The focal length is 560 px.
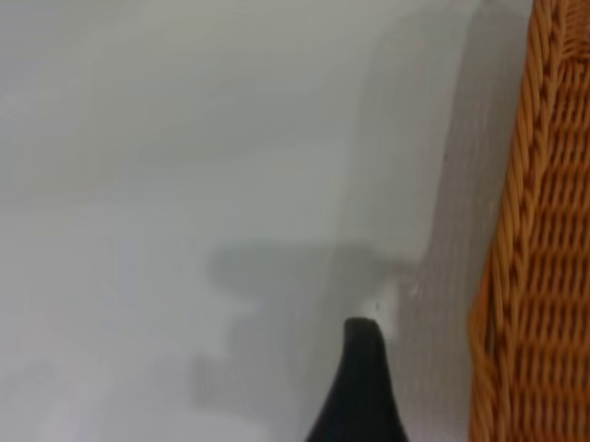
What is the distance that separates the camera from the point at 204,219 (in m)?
0.330

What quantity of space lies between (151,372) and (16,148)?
6.08 inches

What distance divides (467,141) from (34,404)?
0.287 meters

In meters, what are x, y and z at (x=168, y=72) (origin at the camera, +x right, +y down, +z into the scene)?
(-0.080, -0.094, 0.343)

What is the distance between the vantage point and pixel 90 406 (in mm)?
313

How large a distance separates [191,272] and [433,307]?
0.457ft

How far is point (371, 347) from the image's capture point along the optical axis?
0.111 meters

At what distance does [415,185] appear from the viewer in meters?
0.332

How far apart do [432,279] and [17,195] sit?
0.245 meters

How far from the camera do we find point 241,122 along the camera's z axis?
33.8 cm

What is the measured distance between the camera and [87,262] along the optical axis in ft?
1.071

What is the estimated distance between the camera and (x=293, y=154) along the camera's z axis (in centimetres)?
33.6

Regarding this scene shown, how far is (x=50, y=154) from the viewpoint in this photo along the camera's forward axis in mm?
336

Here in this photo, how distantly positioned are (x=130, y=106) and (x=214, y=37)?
66 millimetres

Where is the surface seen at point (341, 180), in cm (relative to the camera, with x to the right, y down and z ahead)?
(2.4, -2.8, 33.3)

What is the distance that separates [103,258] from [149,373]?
0.233 feet

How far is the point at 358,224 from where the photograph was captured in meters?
0.328

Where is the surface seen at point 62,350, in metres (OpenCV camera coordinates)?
(-0.133, 0.069, 0.318)
